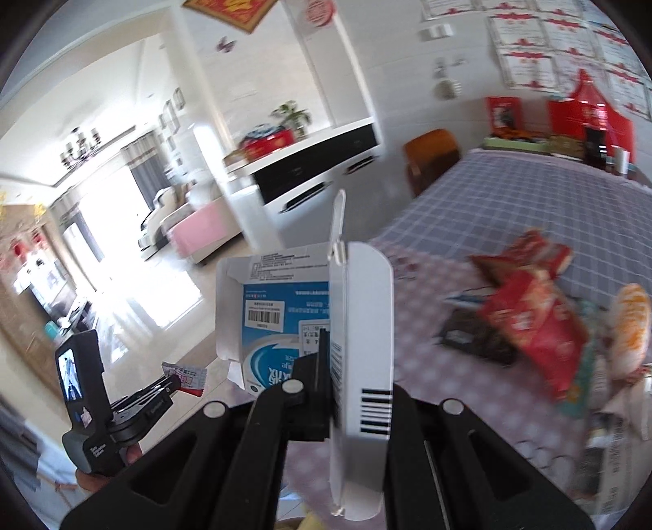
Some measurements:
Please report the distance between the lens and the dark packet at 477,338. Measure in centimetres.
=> 22.3
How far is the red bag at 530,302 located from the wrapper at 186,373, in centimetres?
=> 39.3
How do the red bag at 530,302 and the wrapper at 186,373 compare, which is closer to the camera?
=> red bag
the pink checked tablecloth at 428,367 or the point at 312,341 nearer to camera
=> point at 312,341
